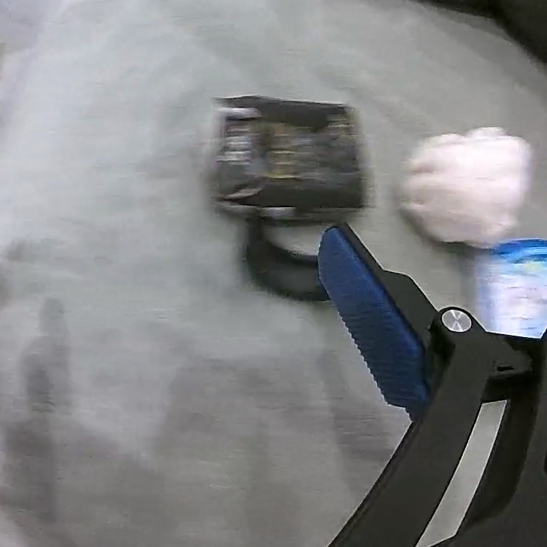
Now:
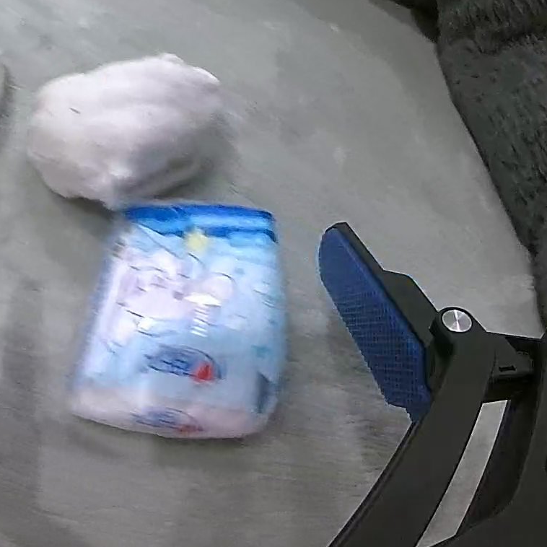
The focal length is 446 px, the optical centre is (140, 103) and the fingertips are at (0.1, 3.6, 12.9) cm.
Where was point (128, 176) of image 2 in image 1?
[512, 225]
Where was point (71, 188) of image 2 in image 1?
[464, 235]
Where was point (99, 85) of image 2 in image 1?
[491, 157]
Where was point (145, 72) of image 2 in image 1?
[512, 149]
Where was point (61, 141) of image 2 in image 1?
[471, 201]
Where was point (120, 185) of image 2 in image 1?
[505, 231]
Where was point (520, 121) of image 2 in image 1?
out of view
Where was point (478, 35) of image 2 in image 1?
out of view
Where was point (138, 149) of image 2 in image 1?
[515, 205]
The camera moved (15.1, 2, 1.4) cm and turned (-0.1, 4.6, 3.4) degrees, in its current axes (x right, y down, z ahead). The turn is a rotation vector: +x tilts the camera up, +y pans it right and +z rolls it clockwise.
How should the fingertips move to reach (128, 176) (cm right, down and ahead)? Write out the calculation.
Same point in image 1: (512, 225)
Lens distortion: too large to triangulate
Depth by eye ≈ 13.5 cm
Right of the camera = (x − centre x) × depth / focal length = (128 − 140) × 13.5 / 446 = -0.4 cm
Down from the camera = (y − centre y) × depth / focal length = (176 − 103) × 13.5 / 446 = 2.2 cm
From the fingertips = (right, down, depth) − fingertips = (-0.4, 2.2, 13.5) − (0.1, 3.6, 12.9) = (-0.5, -1.4, 0.6) cm
Between the fingers? maybe
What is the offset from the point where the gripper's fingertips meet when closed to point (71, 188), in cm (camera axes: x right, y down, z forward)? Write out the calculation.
Same point in image 1: (464, 235)
Lens distortion: too large to triangulate
Depth by eye ≈ 14.1 cm
Right of the camera ≈ -2.3 cm
Down from the camera ≈ 2.8 cm
From the fingertips = (right, down, depth) − fingertips = (-2.3, 2.8, 14.1) − (0.1, 3.6, 12.9) = (-2.4, -0.8, 1.2) cm
Between the fingers? maybe
